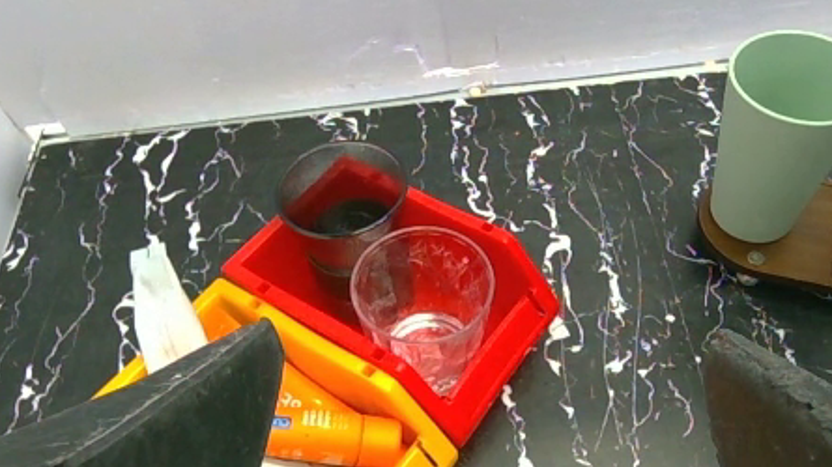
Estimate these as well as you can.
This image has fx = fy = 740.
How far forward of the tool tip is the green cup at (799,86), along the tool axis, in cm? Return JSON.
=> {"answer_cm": 31.6}
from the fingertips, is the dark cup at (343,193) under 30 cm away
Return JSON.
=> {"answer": false}
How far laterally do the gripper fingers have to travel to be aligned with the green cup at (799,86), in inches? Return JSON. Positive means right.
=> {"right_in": 7.8}
